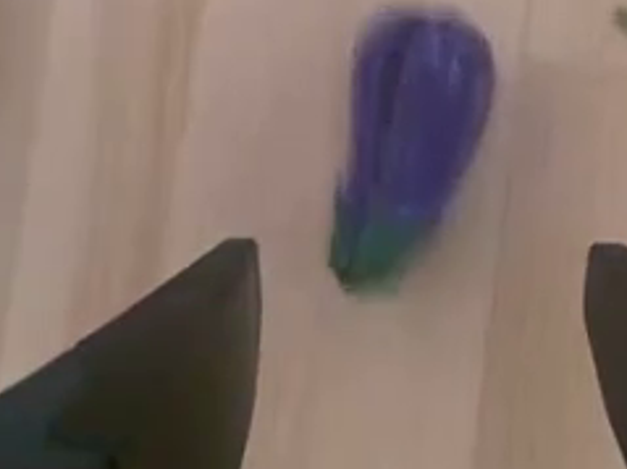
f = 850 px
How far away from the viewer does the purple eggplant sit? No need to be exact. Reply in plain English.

In this image, the depth of the purple eggplant is roughly 0.21 m.

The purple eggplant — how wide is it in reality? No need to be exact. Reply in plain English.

The span of the purple eggplant from edge to edge is 0.03 m.

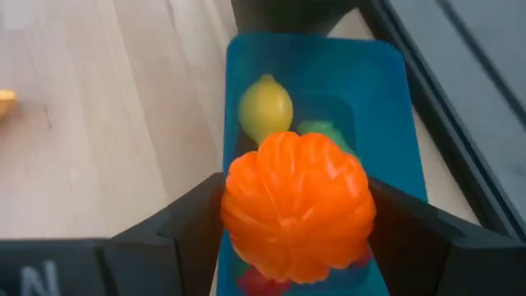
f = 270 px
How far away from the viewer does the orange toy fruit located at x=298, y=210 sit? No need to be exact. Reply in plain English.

In this image, the depth of the orange toy fruit located at x=298, y=210 is roughly 0.08 m.

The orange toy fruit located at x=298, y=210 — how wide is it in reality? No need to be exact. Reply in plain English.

The span of the orange toy fruit located at x=298, y=210 from edge to edge is 0.05 m.

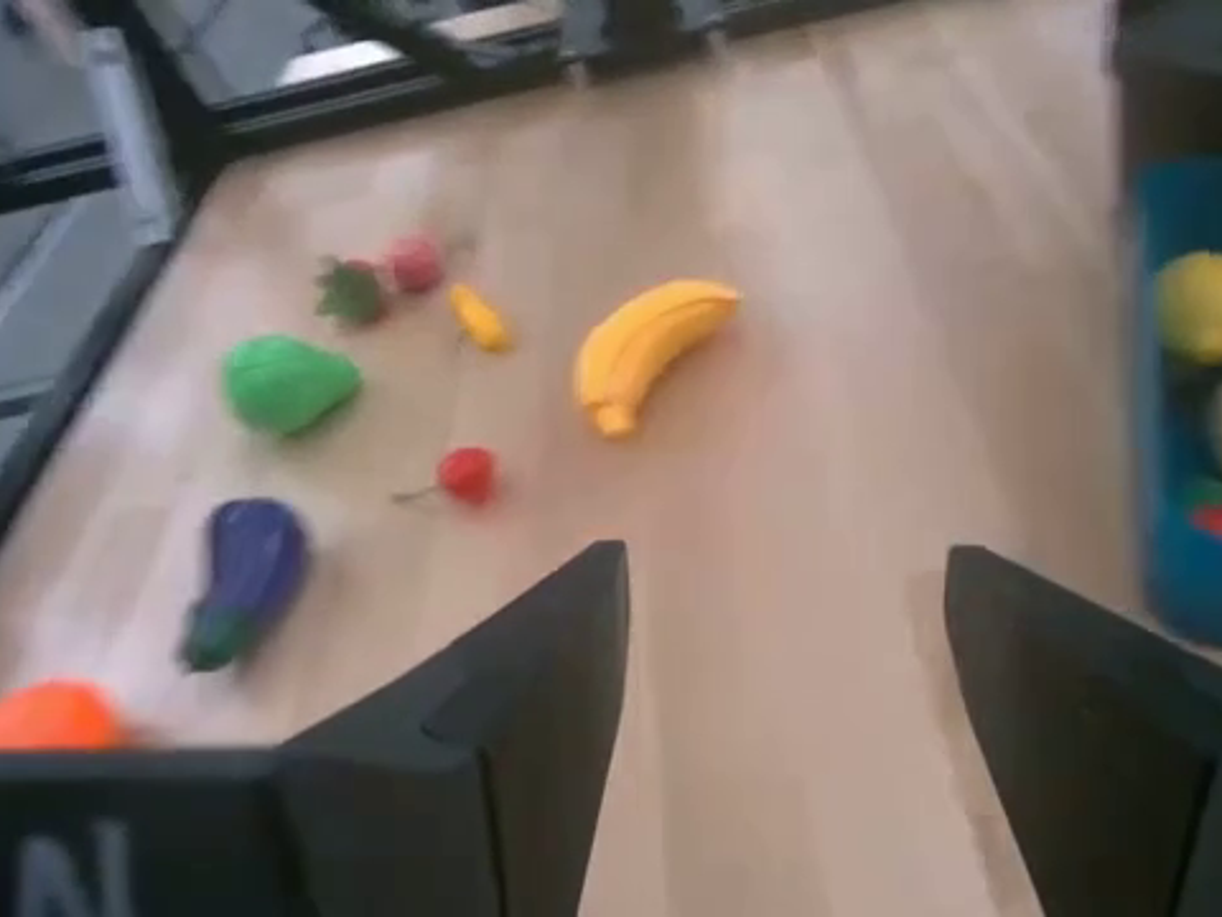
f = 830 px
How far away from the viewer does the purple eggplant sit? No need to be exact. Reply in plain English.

In this image, the depth of the purple eggplant is roughly 0.34 m.

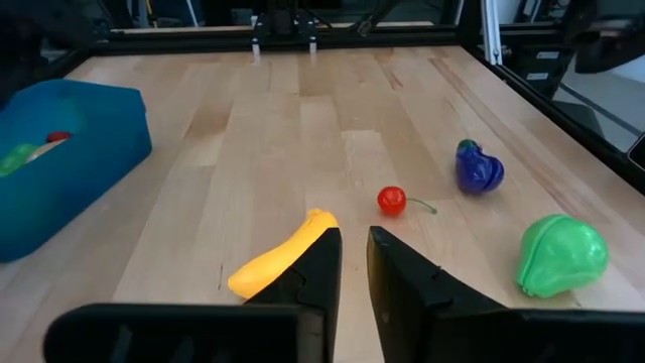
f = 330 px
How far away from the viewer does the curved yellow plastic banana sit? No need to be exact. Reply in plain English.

In this image, the depth of the curved yellow plastic banana is roughly 0.21 m.

